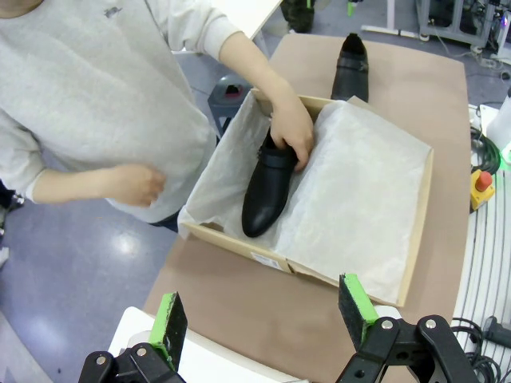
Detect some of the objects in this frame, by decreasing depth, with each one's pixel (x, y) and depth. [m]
1. gray plastic stool: [225, 100]; 1.501 m
2. cardboard shoe box: [196, 218]; 0.528 m
3. red emergency stop button: [484, 180]; 0.528 m
4. white tissue paper: [353, 207]; 0.480 m

